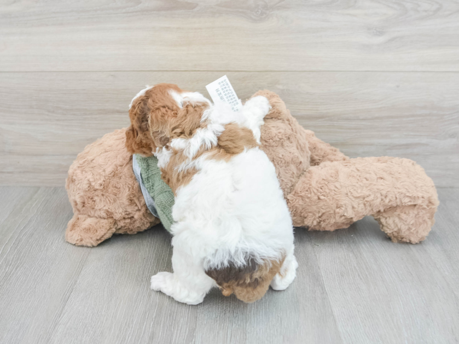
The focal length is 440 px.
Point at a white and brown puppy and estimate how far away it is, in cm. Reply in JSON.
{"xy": [216, 195], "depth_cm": 39.3}
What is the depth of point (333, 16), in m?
0.542
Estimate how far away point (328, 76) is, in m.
0.573
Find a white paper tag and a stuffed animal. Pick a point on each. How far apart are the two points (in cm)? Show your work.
White paper tag: at (224, 93), depth ≈ 51.2 cm
Stuffed animal: at (298, 175), depth ≈ 51.9 cm
Difference in the image plane ≈ 13.1 cm
Depth difference = 51.9 - 51.2 = 0.7 cm
Straight-line distance = sqrt(difference in the image plane^2 + depth difference^2) = sqrt(13.1^2 + 0.7^2) = 13.1 cm
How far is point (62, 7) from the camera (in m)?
0.543
